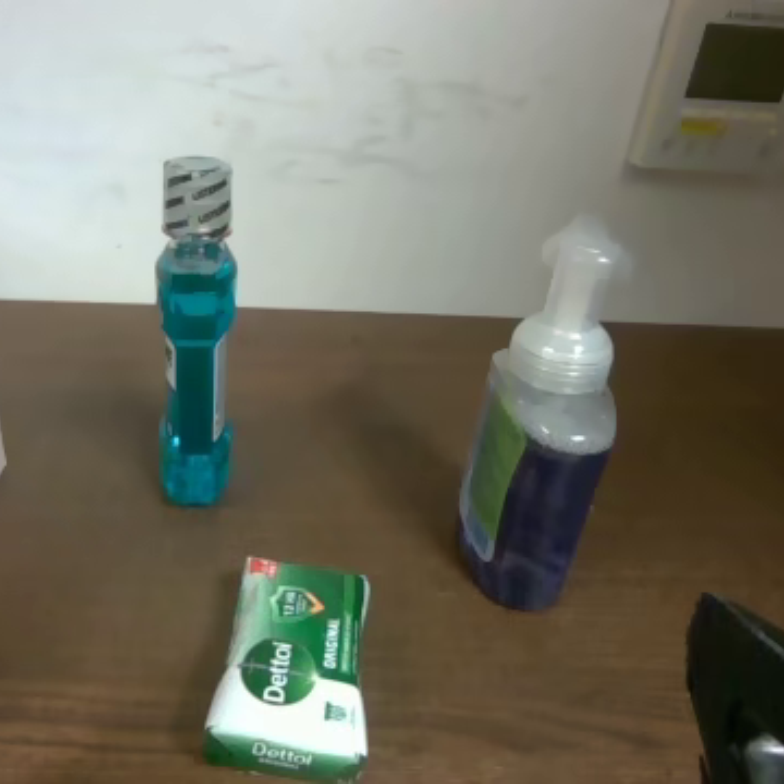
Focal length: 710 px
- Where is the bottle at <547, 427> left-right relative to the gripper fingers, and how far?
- right: 10.5 centimetres
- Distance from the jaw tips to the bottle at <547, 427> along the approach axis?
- around 19.0 centimetres
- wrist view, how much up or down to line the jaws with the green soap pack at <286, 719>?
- down: 13.3 centimetres
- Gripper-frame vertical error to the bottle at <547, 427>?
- down: 6.6 centimetres
